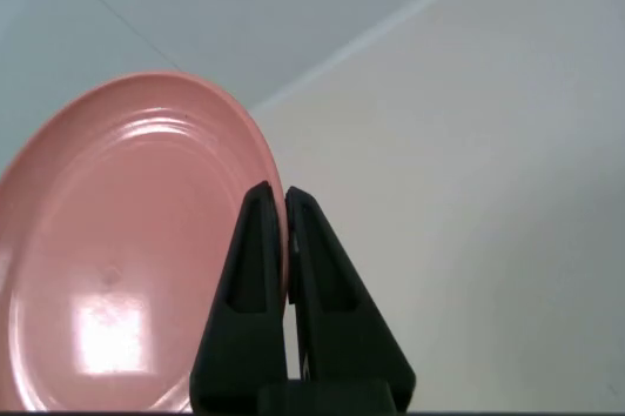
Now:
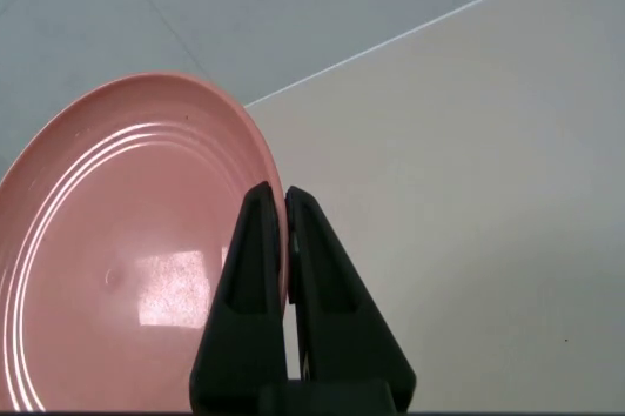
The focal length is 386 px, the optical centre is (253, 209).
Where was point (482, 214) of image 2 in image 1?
[505, 228]
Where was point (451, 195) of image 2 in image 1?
[469, 206]
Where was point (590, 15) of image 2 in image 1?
out of view
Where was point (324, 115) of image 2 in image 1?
[331, 119]
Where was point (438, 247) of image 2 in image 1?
[458, 271]
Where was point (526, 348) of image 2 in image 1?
[570, 398]
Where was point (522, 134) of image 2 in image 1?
[546, 124]
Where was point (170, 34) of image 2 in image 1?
[166, 58]
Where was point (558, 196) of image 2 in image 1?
[595, 201]
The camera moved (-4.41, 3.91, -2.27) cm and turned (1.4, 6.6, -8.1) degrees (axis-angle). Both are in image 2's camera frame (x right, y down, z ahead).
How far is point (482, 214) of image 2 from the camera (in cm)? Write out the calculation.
Same point in image 1: (505, 228)
Lens distortion: small
With the camera's turn undone = (505, 228) rotated by (-1.4, -6.6, 8.1) degrees = (441, 266)
Shift in y = 266 − 214 = 52 px
Pixels from centre = 266 − 209 = 57 px
Depth = (focal length × move down − pixels from centre × move ahead) / shift = (386 × 3.91 − 57 × (-2.27)) / 52 = (1509.26 − (-129.39)) / 52 = 1638.65 / 52 = 31.5 cm
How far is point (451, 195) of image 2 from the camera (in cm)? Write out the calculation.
Same point in image 1: (469, 206)
Lens distortion: small
With the camera's turn undone = (469, 206) rotated by (-1.4, -6.6, 8.1) degrees = (412, 241)
Shift in y = 241 − 195 = 46 px
Pixels from centre = 241 − 209 = 32 px
Depth = (focal length × move down − pixels from centre × move ahead) / shift = (386 × 3.91 − 32 × (-2.27)) / 46 = (1509.26 − (-72.64)) / 46 = 1581.9 / 46 = 34.4 cm
